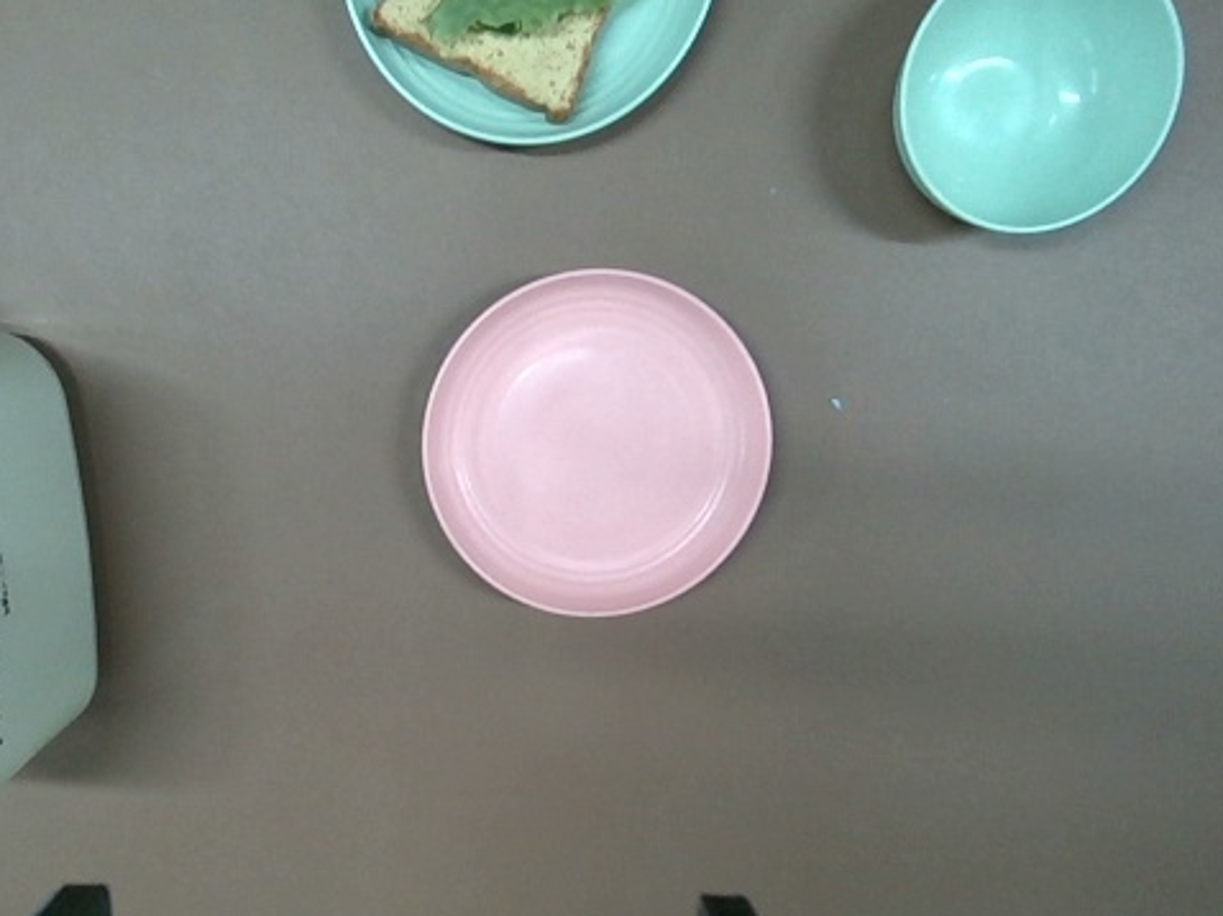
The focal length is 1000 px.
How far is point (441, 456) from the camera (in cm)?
58.1
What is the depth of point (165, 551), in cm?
61.7
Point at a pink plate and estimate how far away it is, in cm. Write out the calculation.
Pixel: (597, 443)
Edges: (423, 442), (773, 442)
Size in pixels = 773 - 423 = 350 px
Physical size ≈ 20.3 cm
Distance = focal length · physical size / size in pixels = 1000 · 20.3 / 350 = 58.0 cm
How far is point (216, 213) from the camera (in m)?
0.567
